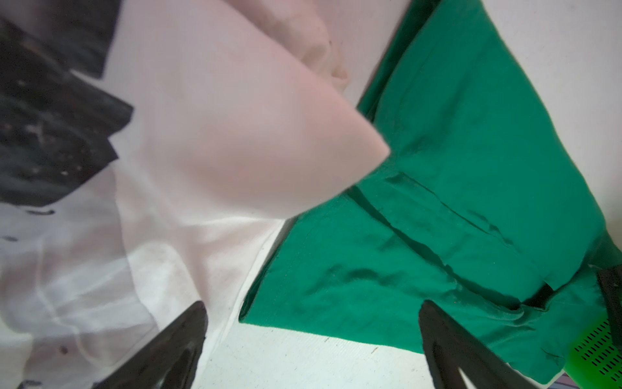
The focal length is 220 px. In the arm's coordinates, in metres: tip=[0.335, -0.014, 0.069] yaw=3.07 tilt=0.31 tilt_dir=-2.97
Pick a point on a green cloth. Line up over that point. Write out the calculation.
Green cloth: at (474, 222)
Spot straight below the gripper: (284, 238)
Offset right in the image ≈ 0.173 m
Offset up in the image ≈ -0.016 m (measured parallel to the ground, though from here the point appears above the landing spot)
Image right, in the arm's axes = (cos(yaw), sin(yaw)) = (cos(3.07), sin(3.07)) = (-0.997, 0.072)
Image up, in the arm's axes = (-sin(yaw), cos(yaw)) = (-0.072, -0.997)
Move = offset right × image right + offset up × image up = 0.173 × (-0.997, 0.072) + (-0.016) × (-0.072, -0.997) = (-0.171, 0.028) m
Goal = tip + move = (0.335, -0.014) + (-0.171, 0.028) = (0.164, 0.014) m
Length of the move = √((-0.171)² + 0.028²) = 0.173 m
Lined up before the move (within 0.02 m)? 0.173 ≥ 0.02, so no
